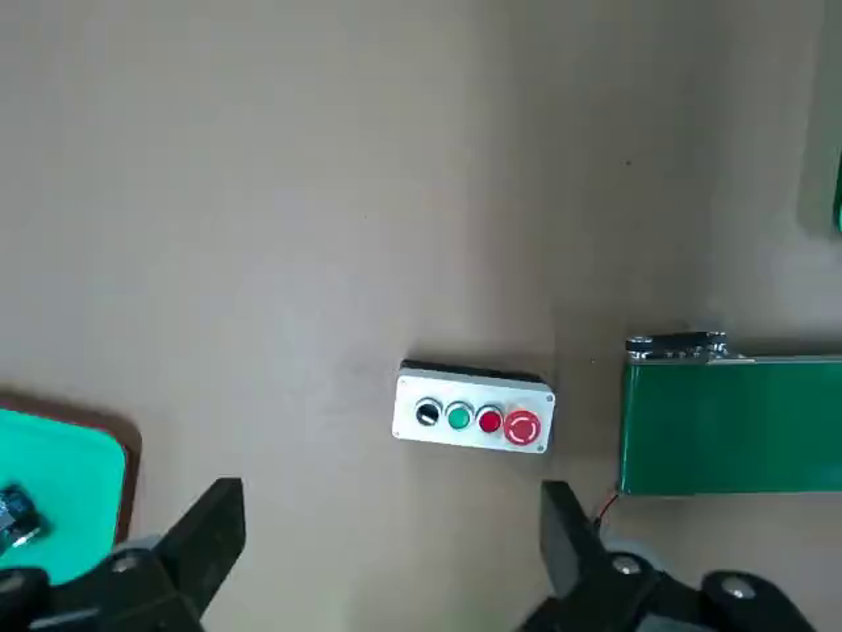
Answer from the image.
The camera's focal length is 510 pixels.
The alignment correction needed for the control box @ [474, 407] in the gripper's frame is 5.6 centimeters right and 8.8 centimeters down.
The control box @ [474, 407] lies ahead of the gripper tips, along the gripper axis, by 38.2 centimeters.
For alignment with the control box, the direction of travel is right.
